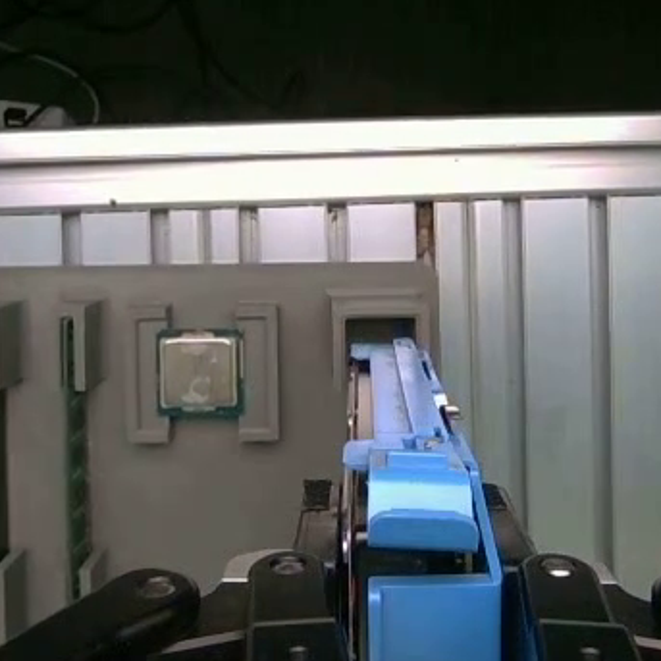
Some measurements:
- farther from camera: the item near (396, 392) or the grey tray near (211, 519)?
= grey tray
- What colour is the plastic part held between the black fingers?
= Blue
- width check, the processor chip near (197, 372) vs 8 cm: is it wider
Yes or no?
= No
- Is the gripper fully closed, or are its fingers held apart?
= The fingers are held apart, with an object between them.
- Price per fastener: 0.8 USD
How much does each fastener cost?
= Each fastener costs 0.8 USD.
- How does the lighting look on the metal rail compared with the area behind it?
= The metal rail is brightly lit, while the area behind it is very dark.
